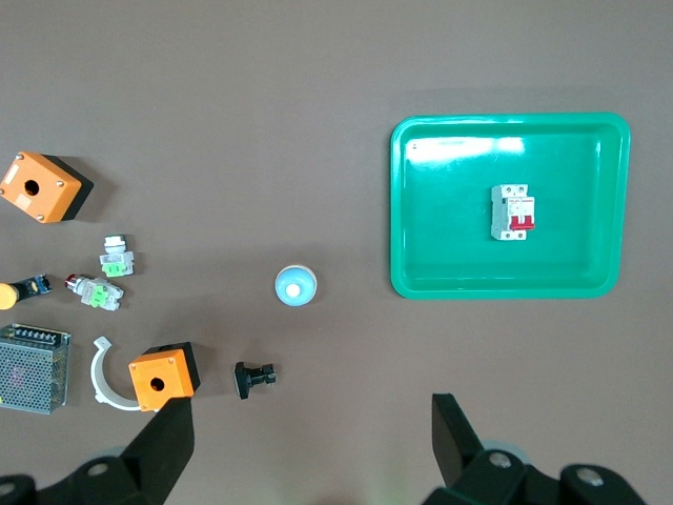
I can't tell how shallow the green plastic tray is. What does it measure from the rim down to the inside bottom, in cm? 3
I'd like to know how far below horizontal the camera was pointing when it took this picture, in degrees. 81
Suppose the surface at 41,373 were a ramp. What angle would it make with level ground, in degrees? 1
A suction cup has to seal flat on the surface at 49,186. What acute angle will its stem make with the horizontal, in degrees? 86
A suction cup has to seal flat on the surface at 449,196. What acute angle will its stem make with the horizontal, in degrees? 90
